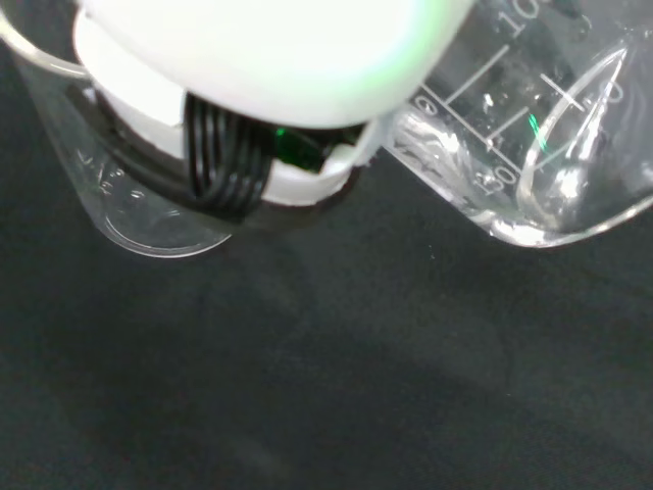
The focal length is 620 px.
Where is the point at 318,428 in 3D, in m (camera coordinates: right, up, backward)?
(-0.003, -0.061, -0.207)

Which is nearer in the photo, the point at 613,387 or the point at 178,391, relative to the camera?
the point at 178,391

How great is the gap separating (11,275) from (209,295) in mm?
67

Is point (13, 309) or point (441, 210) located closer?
point (13, 309)

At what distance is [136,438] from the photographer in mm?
198

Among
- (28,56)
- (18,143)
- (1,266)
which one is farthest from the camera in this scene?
(18,143)

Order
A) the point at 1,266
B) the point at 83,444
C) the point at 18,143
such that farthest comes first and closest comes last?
the point at 18,143 → the point at 1,266 → the point at 83,444

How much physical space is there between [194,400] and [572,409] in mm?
132

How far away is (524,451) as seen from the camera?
213 millimetres

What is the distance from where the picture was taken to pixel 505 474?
0.209 meters

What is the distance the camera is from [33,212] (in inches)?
8.95

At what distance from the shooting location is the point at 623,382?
0.230 metres

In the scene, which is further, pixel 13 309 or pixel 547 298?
pixel 547 298

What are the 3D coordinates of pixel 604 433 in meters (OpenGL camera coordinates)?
(0.096, -0.066, -0.220)

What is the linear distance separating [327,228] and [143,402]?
91 mm

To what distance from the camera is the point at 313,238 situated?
0.784 feet

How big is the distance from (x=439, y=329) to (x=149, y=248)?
0.360ft

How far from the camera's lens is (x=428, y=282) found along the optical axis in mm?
237

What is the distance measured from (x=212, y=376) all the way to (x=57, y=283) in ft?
0.207

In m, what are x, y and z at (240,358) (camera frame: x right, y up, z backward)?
(-0.031, -0.039, -0.214)

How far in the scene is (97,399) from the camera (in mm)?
202

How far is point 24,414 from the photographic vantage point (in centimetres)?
19.7

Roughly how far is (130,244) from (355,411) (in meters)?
0.100
